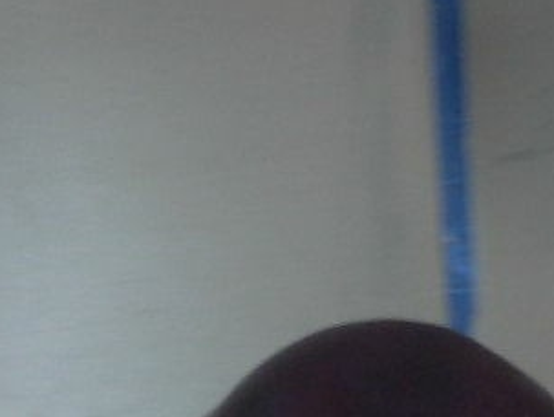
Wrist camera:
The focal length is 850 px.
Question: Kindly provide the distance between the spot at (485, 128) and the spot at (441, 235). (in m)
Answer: 0.037

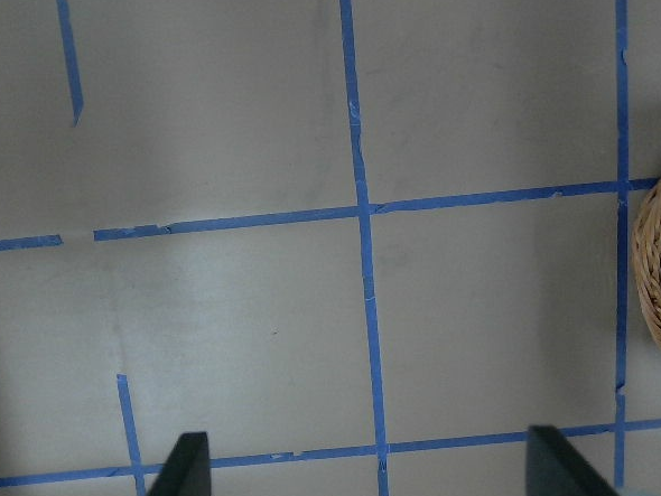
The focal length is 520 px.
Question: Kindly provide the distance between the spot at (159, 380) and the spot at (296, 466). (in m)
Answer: 0.160

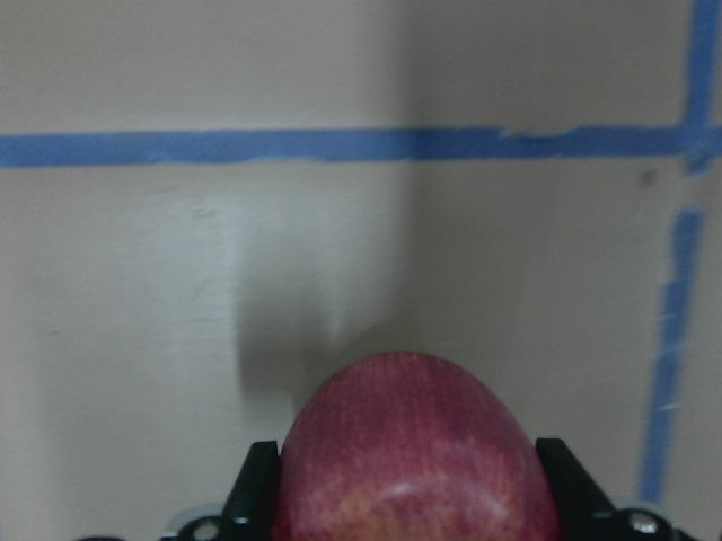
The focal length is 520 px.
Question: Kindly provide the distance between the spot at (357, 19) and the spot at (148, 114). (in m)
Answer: 0.071

